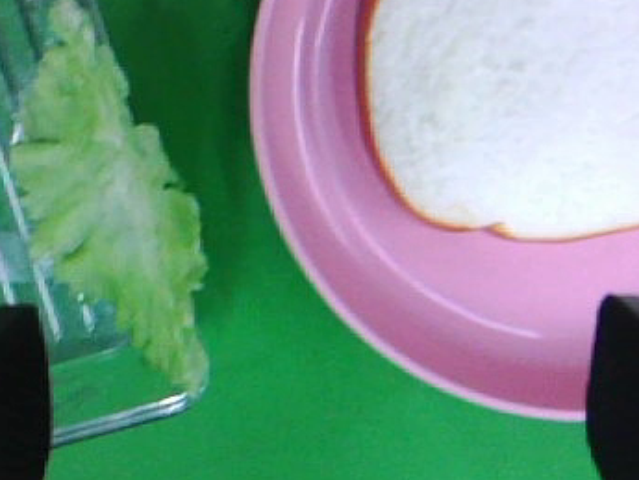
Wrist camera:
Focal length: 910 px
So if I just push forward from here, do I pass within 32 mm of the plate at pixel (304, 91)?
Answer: Yes
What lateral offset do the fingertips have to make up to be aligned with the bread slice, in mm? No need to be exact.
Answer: right by 82
